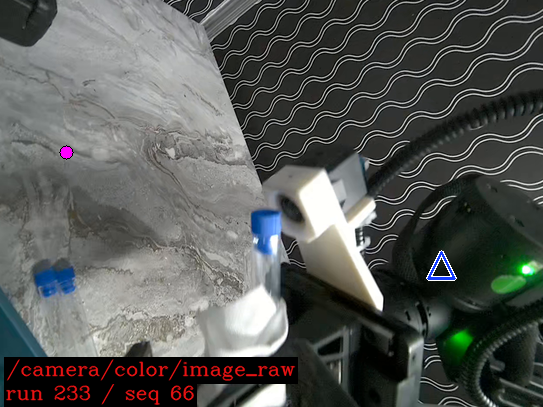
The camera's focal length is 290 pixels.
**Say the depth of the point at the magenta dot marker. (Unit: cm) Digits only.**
27.5

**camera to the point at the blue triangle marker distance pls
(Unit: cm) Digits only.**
21.4

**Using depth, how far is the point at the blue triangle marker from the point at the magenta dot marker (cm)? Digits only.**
34.2

